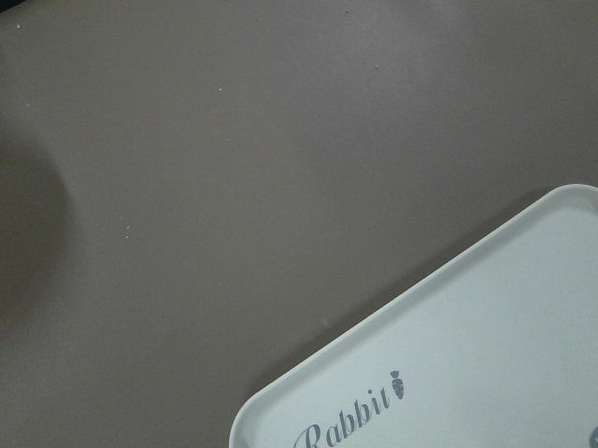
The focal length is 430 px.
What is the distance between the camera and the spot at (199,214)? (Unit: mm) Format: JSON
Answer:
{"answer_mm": 313}
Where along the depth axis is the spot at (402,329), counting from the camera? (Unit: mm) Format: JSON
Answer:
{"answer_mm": 286}
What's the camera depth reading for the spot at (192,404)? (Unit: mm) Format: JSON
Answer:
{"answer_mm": 280}
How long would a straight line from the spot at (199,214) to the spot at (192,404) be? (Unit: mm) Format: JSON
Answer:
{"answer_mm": 128}
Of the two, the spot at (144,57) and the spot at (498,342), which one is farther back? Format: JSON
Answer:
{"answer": "spot at (144,57)"}
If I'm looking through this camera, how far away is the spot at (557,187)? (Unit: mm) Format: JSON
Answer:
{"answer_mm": 300}
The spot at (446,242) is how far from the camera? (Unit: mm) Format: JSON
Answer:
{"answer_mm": 303}
